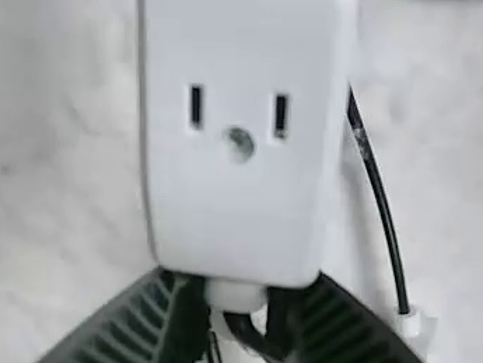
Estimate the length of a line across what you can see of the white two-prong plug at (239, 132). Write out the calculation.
Physical size ≈ 3.2 cm
Edge pixels: (142, 132), (342, 132)
Size in the image = 342 − 142 = 200 px
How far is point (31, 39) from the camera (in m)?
0.213
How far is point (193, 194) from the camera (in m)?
0.104
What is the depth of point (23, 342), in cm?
23.9
